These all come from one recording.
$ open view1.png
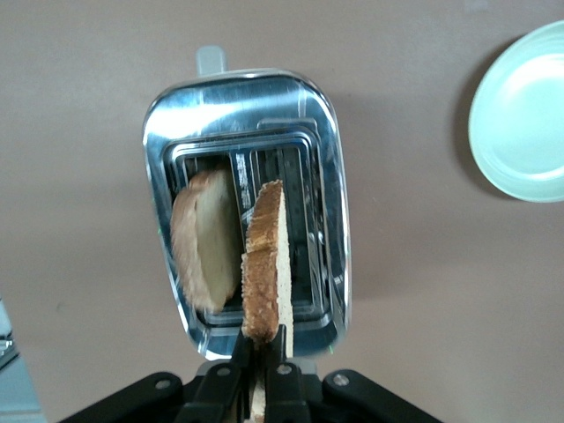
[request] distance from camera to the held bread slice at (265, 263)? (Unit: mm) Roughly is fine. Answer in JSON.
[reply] {"value_mm": 148}
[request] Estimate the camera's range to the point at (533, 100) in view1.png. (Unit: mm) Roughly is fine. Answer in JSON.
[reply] {"value_mm": 395}
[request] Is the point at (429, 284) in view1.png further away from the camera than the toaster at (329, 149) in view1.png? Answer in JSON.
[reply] {"value": true}
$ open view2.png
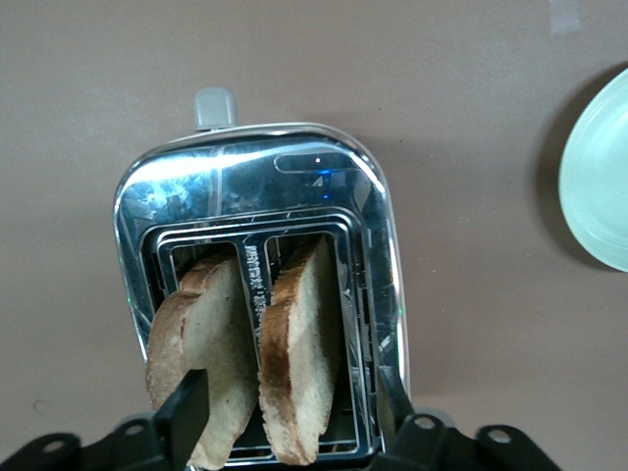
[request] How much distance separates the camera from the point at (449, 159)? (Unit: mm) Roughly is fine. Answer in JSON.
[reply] {"value_mm": 357}
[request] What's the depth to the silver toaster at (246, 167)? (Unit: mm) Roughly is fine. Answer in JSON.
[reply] {"value_mm": 187}
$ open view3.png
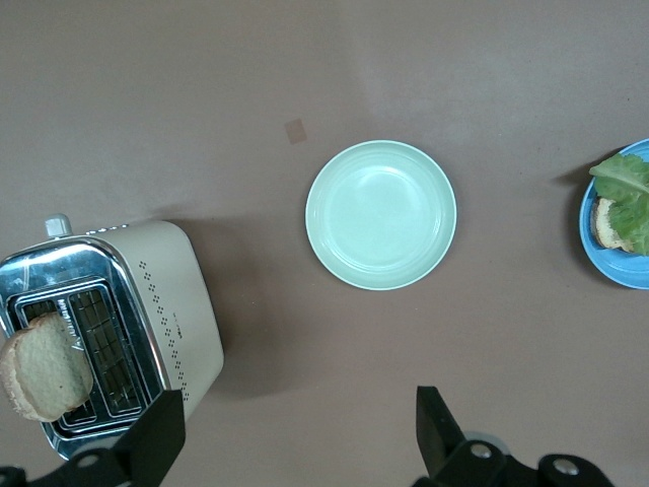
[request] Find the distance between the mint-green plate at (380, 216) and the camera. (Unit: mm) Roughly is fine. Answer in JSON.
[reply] {"value_mm": 537}
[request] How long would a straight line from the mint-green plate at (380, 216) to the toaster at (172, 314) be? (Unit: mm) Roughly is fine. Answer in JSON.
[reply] {"value_mm": 290}
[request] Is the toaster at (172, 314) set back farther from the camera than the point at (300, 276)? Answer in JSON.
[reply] {"value": false}
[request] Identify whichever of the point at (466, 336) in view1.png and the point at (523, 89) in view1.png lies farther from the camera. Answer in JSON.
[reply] {"value": "point at (466, 336) in view1.png"}
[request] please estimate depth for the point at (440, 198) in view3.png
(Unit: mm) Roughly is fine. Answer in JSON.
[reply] {"value_mm": 522}
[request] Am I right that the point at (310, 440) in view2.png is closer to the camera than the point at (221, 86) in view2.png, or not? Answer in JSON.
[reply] {"value": true}
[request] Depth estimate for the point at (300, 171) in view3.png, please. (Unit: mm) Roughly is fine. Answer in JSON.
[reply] {"value_mm": 540}
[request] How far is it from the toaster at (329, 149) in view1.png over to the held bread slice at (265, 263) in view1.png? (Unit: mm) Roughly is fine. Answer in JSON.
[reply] {"value_mm": 131}
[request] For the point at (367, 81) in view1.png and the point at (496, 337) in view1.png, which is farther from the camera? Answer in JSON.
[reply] {"value": "point at (496, 337) in view1.png"}
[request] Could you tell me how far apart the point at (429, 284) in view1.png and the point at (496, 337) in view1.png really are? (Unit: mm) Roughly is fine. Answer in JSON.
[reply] {"value_mm": 138}
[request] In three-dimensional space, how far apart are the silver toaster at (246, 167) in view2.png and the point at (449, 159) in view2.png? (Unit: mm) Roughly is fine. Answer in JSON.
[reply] {"value_mm": 237}
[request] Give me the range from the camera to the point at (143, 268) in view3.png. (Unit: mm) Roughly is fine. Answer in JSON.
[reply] {"value_mm": 420}
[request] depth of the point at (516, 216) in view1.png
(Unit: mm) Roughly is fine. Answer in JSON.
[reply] {"value_mm": 445}
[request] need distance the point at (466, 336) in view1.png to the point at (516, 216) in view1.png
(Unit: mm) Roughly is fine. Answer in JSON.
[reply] {"value_mm": 189}
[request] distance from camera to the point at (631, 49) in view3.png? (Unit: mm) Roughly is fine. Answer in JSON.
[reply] {"value_mm": 492}
